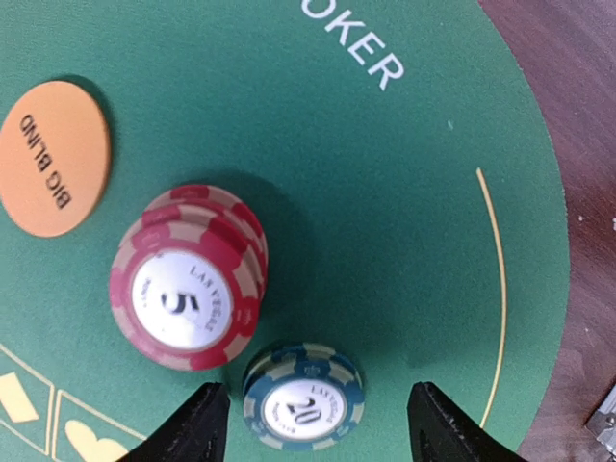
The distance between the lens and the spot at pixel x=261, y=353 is 9.6 cm.
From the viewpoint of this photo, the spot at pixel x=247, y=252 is 7.6 cm away.
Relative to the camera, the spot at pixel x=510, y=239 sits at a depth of 10.0 cm.
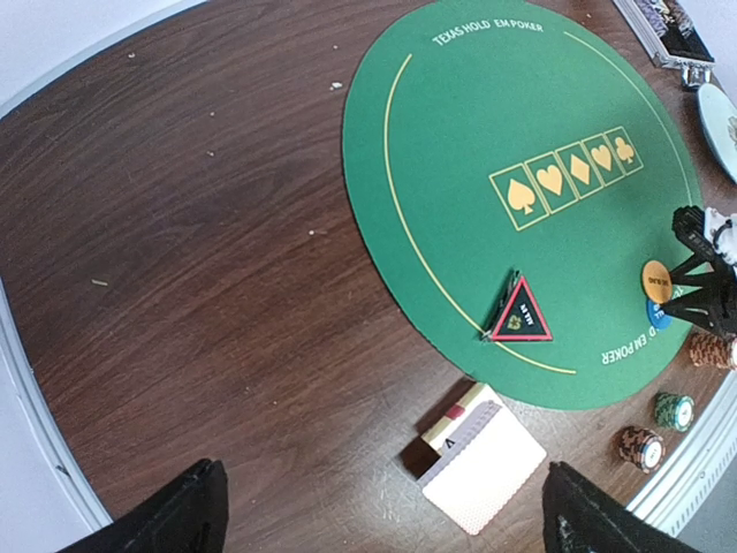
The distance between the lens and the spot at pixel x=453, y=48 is 34.5 cm.
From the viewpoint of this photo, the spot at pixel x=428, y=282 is 30.8 cm away.
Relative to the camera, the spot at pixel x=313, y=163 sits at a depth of 30.4 cm.
